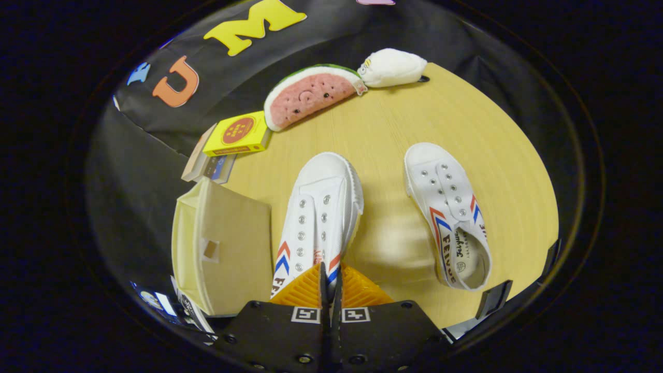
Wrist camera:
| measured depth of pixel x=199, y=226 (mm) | 182 |
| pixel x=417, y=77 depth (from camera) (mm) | 303 |
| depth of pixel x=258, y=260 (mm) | 272 |
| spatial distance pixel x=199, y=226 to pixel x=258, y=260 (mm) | 141 |
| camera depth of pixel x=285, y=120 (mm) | 433 |
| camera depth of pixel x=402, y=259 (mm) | 217 |
